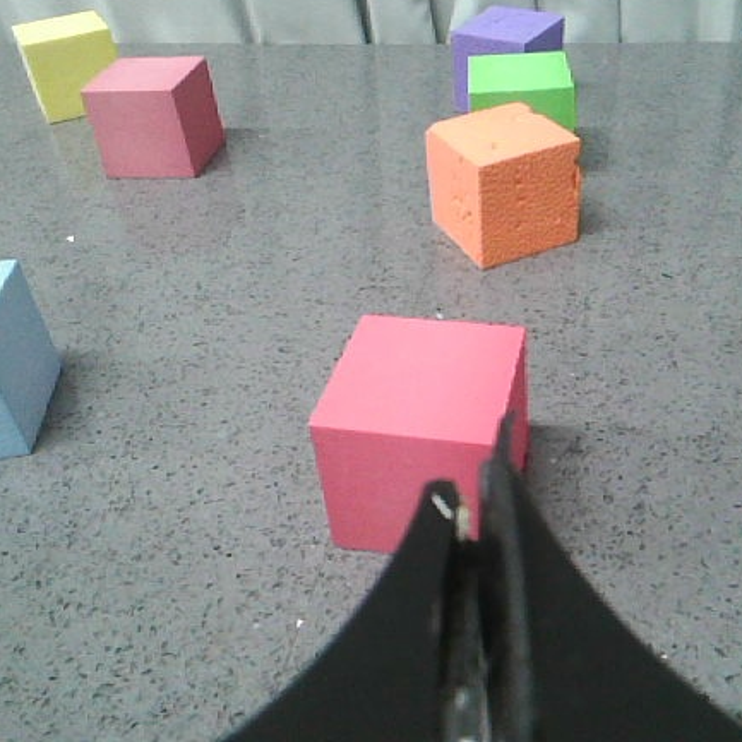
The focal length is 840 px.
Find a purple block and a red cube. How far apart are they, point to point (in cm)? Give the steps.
Purple block: pixel (504, 29), depth ≈ 57.8 cm
Red cube: pixel (153, 115), depth ≈ 52.9 cm
Offset in the image plane ≈ 23.3 cm
Depth offset = 57.8 - 52.9 = 4.9 cm
Total distance = √(offset in the image plane² + depth offset²) = √(23.3² + 4.9²) = 23.8 cm
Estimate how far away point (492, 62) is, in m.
0.527
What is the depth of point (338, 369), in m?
0.290
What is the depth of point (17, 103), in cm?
68.1
